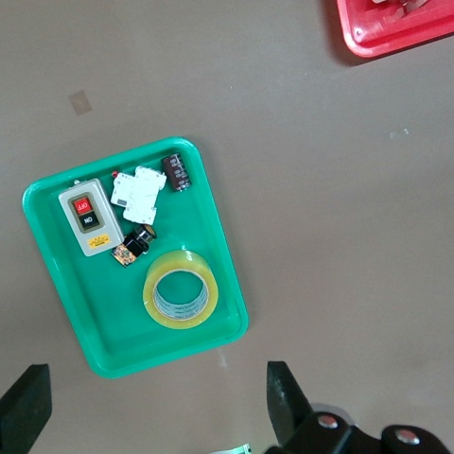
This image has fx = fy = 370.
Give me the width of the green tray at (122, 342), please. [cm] Probably around 26.1 cm.
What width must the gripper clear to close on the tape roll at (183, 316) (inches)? Close to 4.3 in.
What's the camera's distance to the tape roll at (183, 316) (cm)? Close to 55.8 cm.
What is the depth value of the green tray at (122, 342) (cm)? Somewhere near 60.5 cm.
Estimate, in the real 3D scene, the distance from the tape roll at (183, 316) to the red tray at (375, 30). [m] Roughly 0.499 m in a straight line.
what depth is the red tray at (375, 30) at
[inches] Depth: 20.4 in.
